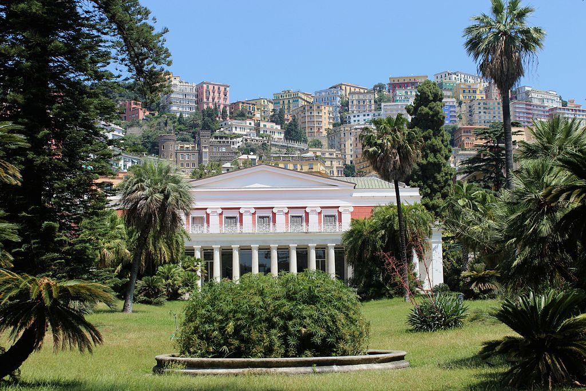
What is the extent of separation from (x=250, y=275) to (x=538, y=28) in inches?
974

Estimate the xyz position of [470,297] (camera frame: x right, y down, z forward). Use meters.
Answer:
(9.46, 5.47, 36.03)

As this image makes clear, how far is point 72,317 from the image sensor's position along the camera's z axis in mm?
11328

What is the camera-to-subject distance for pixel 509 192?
1831cm

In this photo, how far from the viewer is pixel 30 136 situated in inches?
829

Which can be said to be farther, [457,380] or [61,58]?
[61,58]

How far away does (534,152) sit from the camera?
19375mm

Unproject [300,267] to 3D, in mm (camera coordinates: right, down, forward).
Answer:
(599, 5986, 56438)

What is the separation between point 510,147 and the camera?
35.6 metres

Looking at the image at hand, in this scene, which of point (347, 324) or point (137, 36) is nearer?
point (347, 324)

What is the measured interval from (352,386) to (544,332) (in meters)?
3.58

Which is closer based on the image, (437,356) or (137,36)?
(437,356)

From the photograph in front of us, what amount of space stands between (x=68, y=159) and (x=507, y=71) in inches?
938

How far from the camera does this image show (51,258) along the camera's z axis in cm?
2253

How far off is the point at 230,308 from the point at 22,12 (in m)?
11.5

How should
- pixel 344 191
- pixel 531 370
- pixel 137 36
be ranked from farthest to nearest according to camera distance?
pixel 344 191
pixel 137 36
pixel 531 370

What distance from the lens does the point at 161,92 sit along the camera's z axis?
22859mm

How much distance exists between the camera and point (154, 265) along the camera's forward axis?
43.4 metres

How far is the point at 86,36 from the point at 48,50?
144cm

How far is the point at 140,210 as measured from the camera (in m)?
34.8

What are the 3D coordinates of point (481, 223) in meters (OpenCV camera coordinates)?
(6.03, 0.90, 21.58)

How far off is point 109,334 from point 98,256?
302 centimetres

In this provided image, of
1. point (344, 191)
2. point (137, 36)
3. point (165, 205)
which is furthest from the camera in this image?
point (344, 191)
